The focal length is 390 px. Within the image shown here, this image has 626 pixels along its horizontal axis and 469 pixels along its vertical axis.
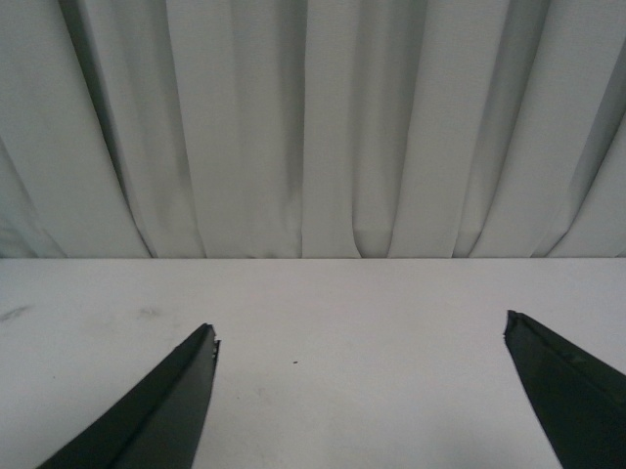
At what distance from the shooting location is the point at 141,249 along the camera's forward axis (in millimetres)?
585

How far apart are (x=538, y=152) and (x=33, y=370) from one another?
619 mm

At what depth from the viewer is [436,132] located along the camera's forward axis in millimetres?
446

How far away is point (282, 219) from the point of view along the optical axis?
1.767ft

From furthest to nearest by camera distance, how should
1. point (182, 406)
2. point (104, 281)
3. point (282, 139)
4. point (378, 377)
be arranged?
1. point (104, 281)
2. point (282, 139)
3. point (378, 377)
4. point (182, 406)

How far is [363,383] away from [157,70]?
1.316ft

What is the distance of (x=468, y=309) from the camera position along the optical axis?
1.619 ft

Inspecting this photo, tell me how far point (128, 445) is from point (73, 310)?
0.52 m

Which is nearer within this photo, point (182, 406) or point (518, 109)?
point (182, 406)

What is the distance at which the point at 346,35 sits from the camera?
0.39 meters

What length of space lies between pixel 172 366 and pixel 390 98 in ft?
1.42

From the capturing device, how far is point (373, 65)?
42.8cm

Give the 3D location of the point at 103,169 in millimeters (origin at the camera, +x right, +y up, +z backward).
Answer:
(-266, 88, -489)

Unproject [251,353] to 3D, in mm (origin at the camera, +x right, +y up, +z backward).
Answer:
(-68, -126, -431)

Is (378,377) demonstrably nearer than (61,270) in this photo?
Yes

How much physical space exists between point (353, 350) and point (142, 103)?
36.9cm

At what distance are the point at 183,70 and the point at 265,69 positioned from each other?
87 millimetres

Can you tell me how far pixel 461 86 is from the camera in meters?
0.41

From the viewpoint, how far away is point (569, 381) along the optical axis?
79 mm

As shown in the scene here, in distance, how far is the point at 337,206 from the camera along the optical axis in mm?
515

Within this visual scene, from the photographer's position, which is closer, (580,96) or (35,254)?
(580,96)

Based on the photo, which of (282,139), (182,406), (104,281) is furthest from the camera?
(104,281)

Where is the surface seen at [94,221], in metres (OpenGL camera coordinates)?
(-0.307, 0.025, -0.542)
